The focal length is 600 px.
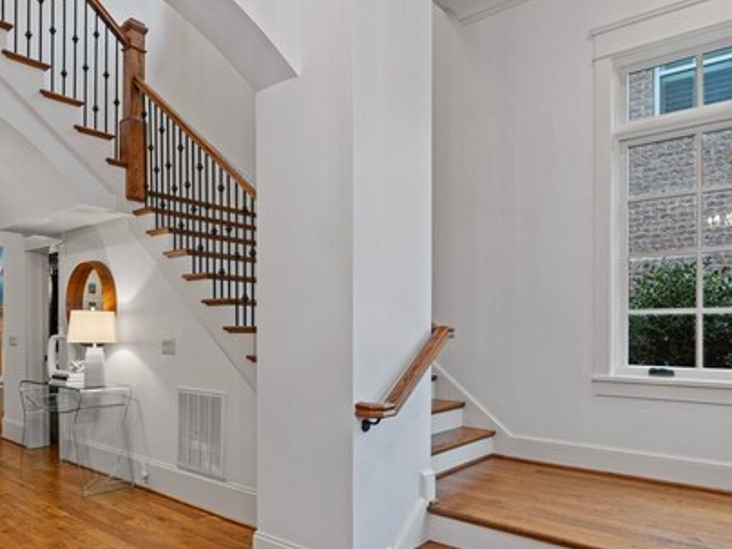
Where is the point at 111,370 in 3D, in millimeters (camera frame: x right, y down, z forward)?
(-2276, 850, 5338)

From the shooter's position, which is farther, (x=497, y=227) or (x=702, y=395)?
(x=497, y=227)

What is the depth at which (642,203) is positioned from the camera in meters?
3.99

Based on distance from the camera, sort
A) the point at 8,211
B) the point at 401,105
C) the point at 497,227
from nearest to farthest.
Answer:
the point at 401,105 → the point at 497,227 → the point at 8,211

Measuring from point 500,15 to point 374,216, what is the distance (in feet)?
7.92

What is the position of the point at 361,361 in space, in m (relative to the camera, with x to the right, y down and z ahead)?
(-0.03, 0.41, 2.91)

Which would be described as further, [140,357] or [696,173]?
[140,357]

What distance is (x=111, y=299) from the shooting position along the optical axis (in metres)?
5.30

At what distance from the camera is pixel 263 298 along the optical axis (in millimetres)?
3258

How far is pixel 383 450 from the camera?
3.05 metres

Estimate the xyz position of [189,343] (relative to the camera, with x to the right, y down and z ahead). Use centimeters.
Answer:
(-135, 52, 458)

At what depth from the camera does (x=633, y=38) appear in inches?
152

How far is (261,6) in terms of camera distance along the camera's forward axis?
2.87 m

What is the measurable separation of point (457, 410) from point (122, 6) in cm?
542

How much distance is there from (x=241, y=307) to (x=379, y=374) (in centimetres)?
166

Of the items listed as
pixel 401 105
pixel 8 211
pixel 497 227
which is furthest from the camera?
pixel 8 211

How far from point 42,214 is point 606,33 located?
15.4 ft

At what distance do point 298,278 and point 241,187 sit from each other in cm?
248

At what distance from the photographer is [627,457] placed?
3.91m

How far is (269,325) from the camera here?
3.23m

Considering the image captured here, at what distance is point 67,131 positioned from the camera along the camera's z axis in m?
4.37

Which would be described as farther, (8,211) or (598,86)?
(8,211)

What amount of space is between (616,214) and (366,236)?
6.49ft
